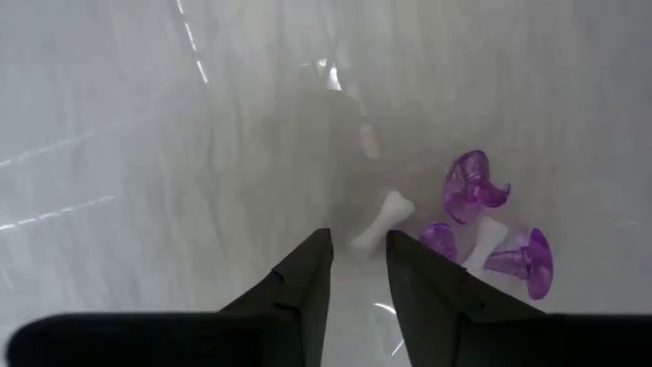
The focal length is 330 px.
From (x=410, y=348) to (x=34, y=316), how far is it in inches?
4.61

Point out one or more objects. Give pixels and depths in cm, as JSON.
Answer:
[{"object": "white bone", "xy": [382, 221], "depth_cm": 10.9}]

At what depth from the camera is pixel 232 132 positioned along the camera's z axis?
0.100 metres

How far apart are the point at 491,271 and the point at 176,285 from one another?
4.13 inches

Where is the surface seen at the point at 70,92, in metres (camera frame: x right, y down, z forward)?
(-0.075, -0.028, 0.095)

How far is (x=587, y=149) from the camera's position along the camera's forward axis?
11.0cm

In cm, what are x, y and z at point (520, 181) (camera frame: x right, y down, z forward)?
(6.4, -0.2, 11.0)

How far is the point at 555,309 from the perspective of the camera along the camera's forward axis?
0.391 ft

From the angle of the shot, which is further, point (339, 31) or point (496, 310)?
point (339, 31)

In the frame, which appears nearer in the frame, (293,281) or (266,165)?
(293,281)

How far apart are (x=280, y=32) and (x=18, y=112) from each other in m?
0.080

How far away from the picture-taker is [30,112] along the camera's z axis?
0.312 feet

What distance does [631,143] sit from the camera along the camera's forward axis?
0.111 m

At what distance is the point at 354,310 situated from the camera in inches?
4.45

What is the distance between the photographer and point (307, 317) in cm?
6.1

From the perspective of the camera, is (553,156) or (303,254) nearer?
(303,254)

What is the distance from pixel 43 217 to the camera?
100 millimetres

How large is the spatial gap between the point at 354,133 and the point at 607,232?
98mm
